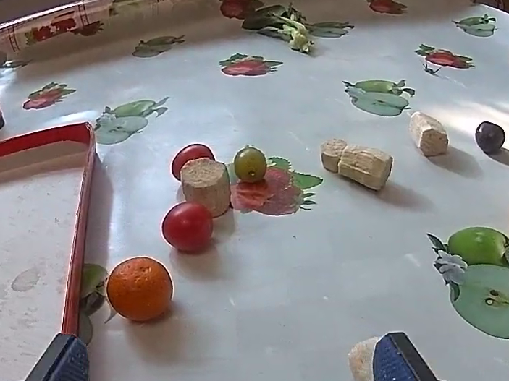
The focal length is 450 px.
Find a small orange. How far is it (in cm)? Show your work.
Position in the image: (137, 282)
Opposite edges: (106, 289), (172, 289)
Size in the image = 172 − 106 = 66 px
Physical size ≈ 3.7 cm
Depth = focal length × physical size / size in the image = 450 × 3.7 / 66 = 25.2 cm
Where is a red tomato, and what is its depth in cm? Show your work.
Position in the image: (185, 223)
Opposite edges: (161, 227), (212, 227)
Size in the image = 212 − 161 = 51 px
Physical size ≈ 3.2 cm
Depth = focal length × physical size / size in the image = 450 × 3.2 / 51 = 28.2 cm
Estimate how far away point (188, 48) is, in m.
0.623
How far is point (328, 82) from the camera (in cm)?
47.2
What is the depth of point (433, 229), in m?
0.279
